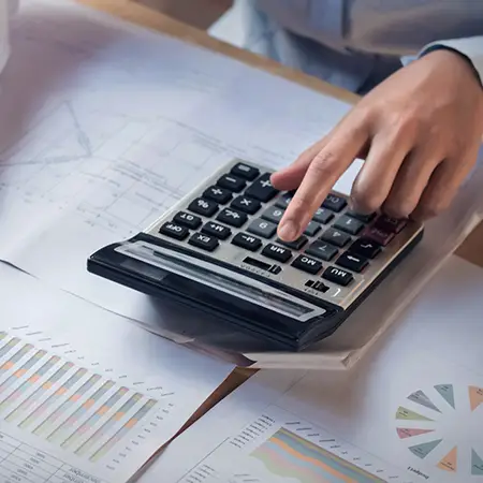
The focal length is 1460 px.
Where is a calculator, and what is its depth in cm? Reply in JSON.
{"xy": [258, 262], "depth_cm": 83.2}
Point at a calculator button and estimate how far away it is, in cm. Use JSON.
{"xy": [390, 224], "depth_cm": 87.5}
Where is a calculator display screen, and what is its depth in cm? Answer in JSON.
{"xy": [223, 281], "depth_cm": 81.4}
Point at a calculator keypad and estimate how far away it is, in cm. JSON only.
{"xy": [257, 220], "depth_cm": 86.3}
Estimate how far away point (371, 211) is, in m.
0.877
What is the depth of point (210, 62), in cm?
106.0
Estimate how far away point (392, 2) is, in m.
1.060
